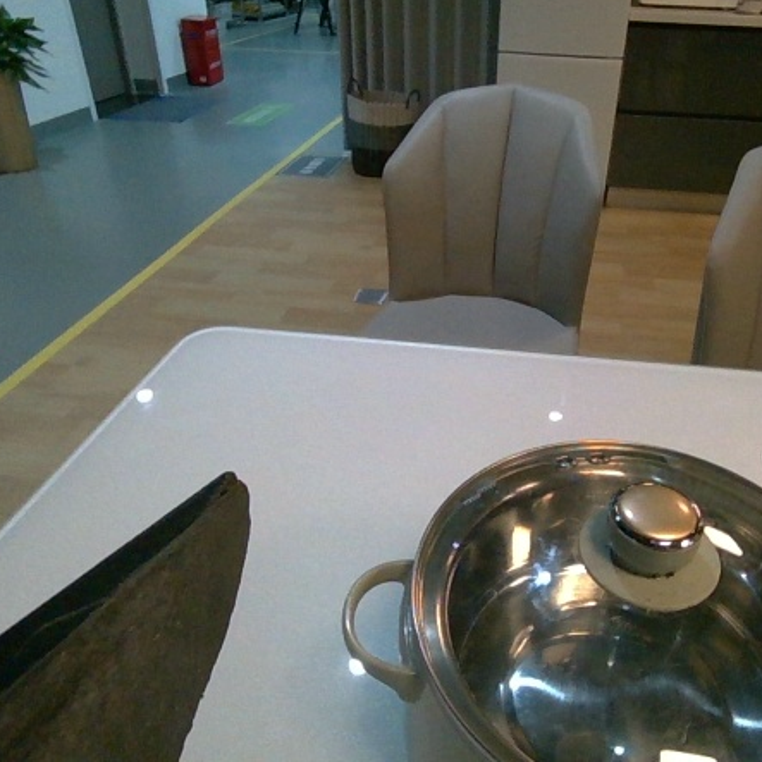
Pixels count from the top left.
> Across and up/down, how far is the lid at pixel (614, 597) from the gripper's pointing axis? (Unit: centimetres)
6.3 cm to the right and 19.5 cm down.
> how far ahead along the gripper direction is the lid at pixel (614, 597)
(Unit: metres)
Around 0.151 m.
